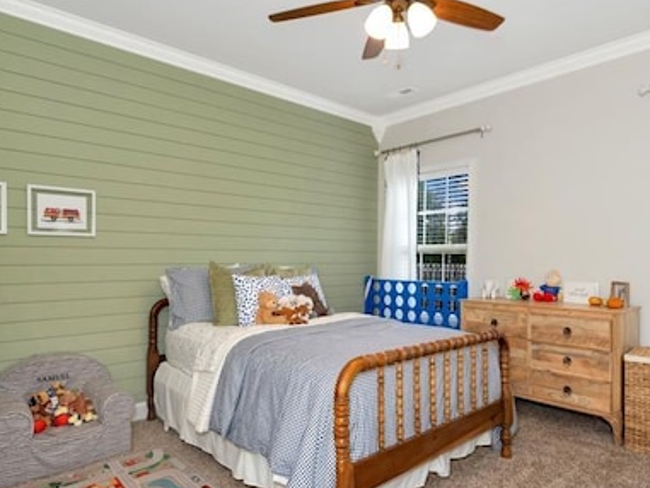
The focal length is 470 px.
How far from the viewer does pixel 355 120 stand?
5.08 meters

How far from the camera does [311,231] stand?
4.66 metres

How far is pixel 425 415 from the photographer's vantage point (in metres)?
2.36

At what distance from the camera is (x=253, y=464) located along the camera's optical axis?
2414 millimetres

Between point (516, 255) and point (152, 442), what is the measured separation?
3.20 meters

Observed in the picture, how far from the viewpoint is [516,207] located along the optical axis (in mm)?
4042

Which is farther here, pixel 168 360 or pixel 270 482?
pixel 168 360

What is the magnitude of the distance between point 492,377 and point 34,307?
2944 millimetres

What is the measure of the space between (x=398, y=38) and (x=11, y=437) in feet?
9.36

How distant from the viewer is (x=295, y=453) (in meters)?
2.00

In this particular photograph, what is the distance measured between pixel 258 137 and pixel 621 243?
3061 mm

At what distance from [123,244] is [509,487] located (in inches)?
117

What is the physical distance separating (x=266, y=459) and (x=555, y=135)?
3289 millimetres

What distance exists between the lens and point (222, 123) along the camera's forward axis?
4022mm

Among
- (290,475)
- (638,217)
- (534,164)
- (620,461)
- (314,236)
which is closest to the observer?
(290,475)

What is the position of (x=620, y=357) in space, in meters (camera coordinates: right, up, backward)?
(1.94, -0.75, -3.01)

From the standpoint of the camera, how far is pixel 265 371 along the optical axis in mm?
2397

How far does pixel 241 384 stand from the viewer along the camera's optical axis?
2.53 m

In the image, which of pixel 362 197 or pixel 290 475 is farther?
pixel 362 197

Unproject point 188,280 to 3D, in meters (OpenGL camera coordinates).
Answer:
(-1.03, -0.29, -3.51)

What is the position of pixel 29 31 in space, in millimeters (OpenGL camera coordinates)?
(-1905, 1360, -3111)

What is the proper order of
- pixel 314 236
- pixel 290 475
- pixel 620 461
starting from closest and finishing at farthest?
pixel 290 475
pixel 620 461
pixel 314 236

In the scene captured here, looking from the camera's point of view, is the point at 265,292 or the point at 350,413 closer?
the point at 350,413
